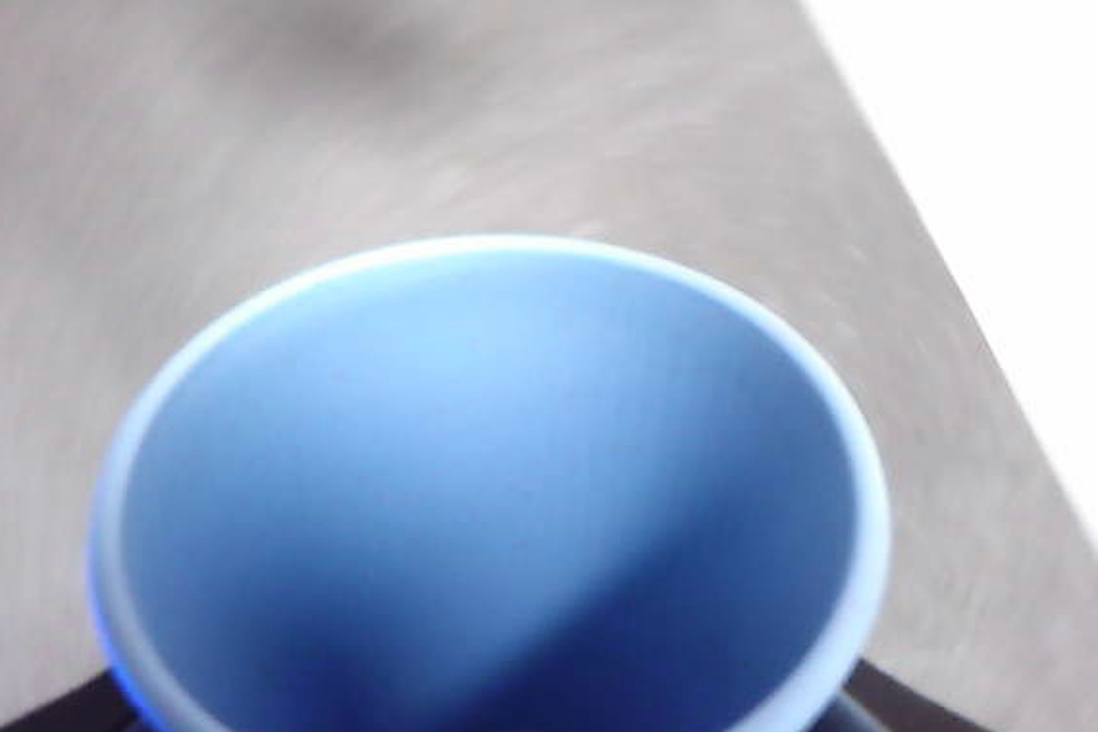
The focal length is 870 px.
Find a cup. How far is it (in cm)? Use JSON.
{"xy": [492, 563], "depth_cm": 13.9}
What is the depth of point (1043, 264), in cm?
63.4
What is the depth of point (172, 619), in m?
0.088
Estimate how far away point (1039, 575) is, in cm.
63.4
